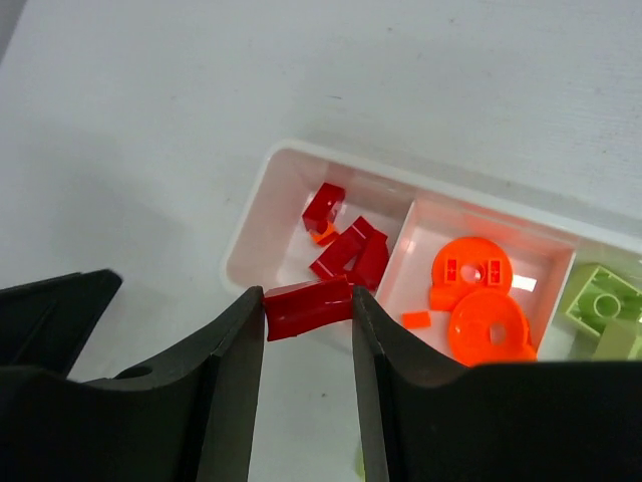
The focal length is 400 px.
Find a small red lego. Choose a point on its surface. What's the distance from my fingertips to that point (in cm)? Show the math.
Where the fingertips would meet: pixel (309, 295), depth ≈ 14.9 cm
Small red lego: pixel (297, 308), depth ≈ 14.5 cm
Forward = object depth − fingertip depth = 14.5 − 14.9 = -0.4 cm
Right of the fingertips ≈ -0.4 cm
Down from the fingertips ≈ 0.4 cm
Total distance = √(forward² + right² + down²) = √((-0.4)² + (-0.4)² + 0.4²) = 0.7 cm
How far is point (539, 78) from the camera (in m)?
0.260
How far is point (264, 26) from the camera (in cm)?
33.4
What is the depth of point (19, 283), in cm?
36.6
